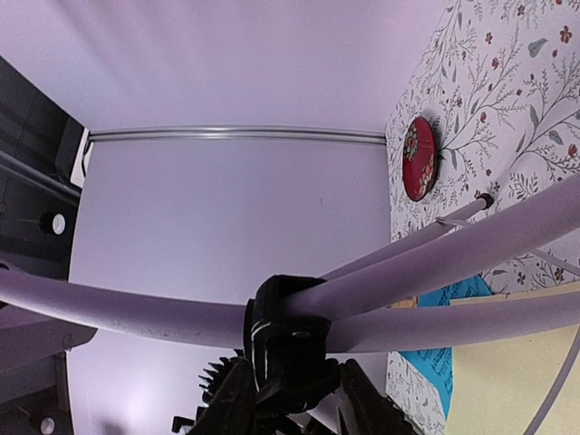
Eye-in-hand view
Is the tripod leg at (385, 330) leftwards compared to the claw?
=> No
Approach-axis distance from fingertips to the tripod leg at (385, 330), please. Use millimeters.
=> 22 millimeters
